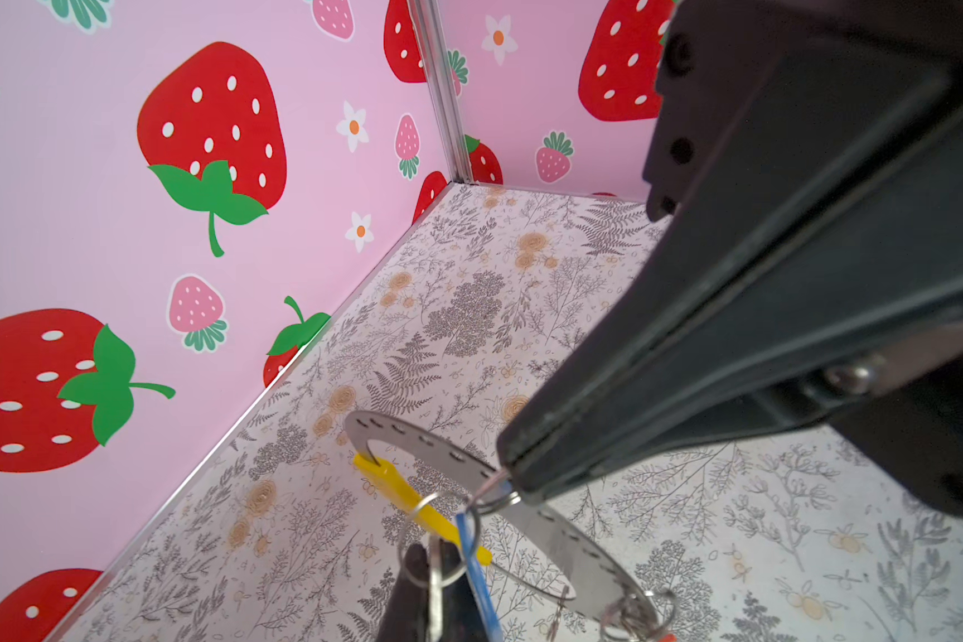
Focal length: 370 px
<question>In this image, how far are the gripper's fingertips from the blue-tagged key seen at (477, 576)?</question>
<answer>The gap from the gripper tips to the blue-tagged key seen at (477, 576) is around 0.6 in.</answer>
